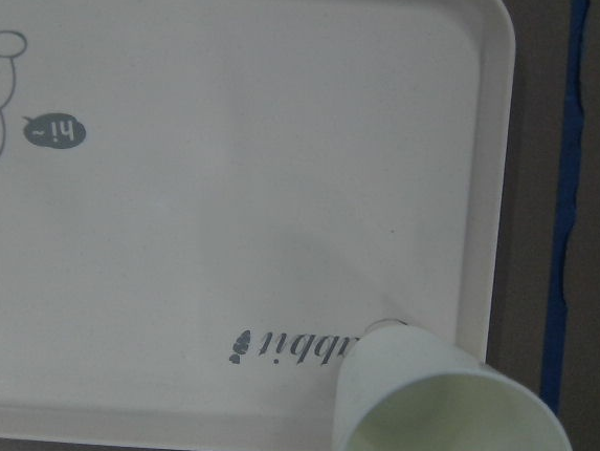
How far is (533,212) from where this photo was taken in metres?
0.228

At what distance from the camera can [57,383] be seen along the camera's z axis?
0.231 meters

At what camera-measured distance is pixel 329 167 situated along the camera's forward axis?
22.4 cm

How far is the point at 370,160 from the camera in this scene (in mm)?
224

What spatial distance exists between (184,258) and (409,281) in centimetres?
10.6

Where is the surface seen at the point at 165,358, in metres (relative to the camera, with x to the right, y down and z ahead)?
(-0.064, 0.063, 0.230)

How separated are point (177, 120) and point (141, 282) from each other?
7.7cm

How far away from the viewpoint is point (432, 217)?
0.226m

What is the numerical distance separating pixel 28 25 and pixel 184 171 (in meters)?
0.095

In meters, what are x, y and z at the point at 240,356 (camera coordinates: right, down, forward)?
(-0.028, 0.062, 0.230)

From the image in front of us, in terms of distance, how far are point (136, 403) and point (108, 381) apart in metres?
0.017

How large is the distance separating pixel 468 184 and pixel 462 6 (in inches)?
3.10

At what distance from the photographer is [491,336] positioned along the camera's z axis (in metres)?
0.232

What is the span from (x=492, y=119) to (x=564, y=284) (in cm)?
8.6

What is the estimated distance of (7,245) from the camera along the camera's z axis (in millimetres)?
225

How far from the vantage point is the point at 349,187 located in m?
0.225

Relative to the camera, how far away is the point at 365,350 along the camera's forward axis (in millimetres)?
212

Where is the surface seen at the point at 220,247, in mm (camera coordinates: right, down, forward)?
(-37, 10, 227)
